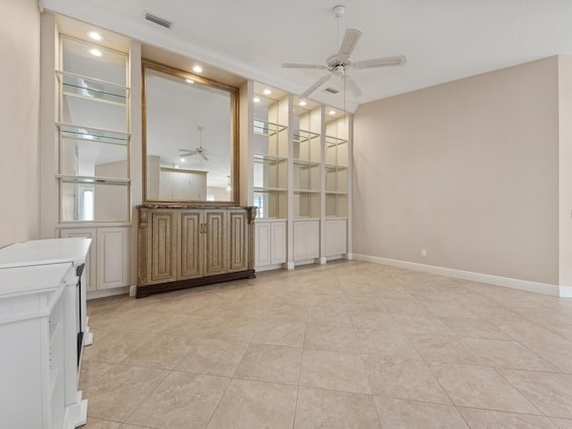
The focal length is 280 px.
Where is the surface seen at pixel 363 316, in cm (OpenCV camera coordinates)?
(78, 104, 285)

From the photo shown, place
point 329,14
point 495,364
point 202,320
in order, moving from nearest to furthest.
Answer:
point 495,364, point 202,320, point 329,14

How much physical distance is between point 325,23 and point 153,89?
7.90 ft

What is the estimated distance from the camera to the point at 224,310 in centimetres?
293

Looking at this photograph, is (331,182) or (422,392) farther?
(331,182)

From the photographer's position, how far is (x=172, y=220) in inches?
139

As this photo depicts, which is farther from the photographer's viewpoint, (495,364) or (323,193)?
(323,193)

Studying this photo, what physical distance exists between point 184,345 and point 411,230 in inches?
175

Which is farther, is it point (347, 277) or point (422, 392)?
point (347, 277)

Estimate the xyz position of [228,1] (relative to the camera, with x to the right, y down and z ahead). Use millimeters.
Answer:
(-626, -2276, 2923)

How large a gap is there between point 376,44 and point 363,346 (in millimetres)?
3681

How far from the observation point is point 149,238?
335 cm

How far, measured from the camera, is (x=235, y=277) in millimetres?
4185

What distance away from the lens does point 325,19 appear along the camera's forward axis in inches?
127

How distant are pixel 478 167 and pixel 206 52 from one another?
445 centimetres

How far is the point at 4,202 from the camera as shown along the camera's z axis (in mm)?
1772

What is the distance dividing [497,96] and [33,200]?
6104mm

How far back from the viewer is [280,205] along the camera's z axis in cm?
520

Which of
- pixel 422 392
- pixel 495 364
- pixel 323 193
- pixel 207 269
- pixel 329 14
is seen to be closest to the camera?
pixel 422 392

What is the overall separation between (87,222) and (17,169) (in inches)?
45.6

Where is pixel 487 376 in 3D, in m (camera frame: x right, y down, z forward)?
(1.32, 1.06, 1.87)

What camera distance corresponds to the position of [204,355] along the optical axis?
6.59ft

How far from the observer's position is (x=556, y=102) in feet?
12.6
